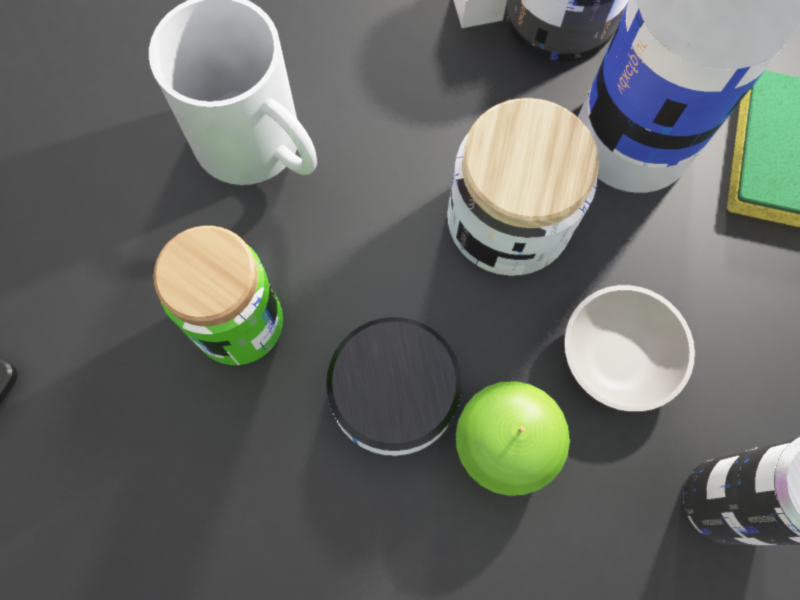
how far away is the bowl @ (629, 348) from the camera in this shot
Approximately 0.530 meters
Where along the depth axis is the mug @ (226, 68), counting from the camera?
Approximately 0.557 meters
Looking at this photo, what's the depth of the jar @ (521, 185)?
Approximately 0.464 meters
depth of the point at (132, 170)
Approximately 0.570 meters
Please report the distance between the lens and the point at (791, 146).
Approximately 0.553 meters
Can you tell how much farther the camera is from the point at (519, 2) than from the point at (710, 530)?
Approximately 0.088 meters
